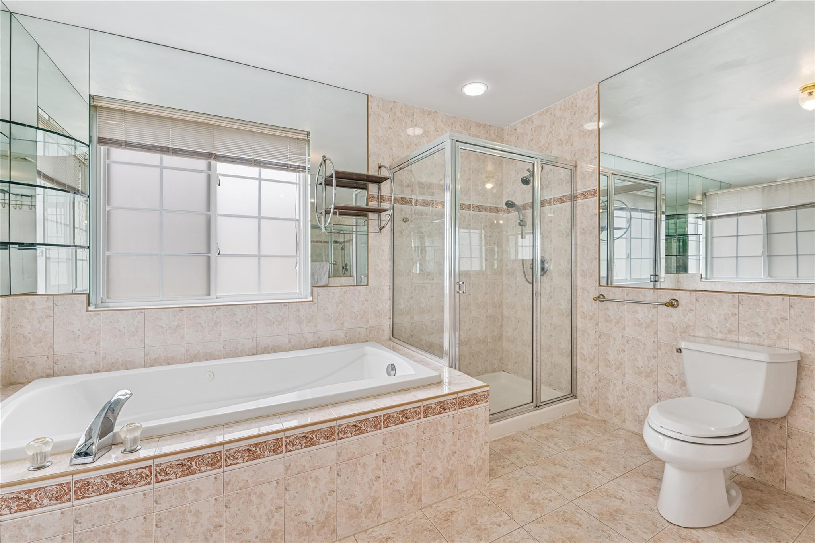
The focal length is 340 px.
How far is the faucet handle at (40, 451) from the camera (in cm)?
105.2
